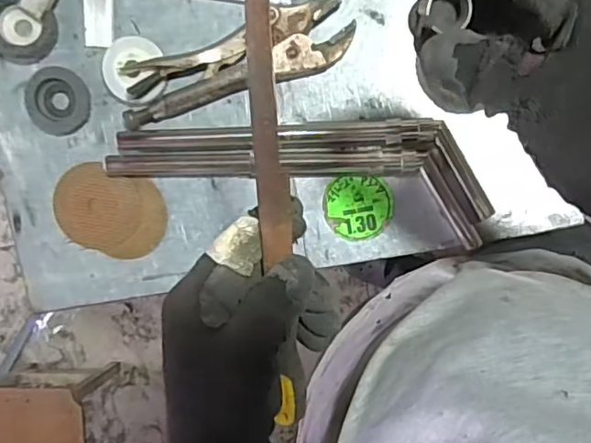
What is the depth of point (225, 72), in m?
0.510
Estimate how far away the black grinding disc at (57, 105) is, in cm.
53.4
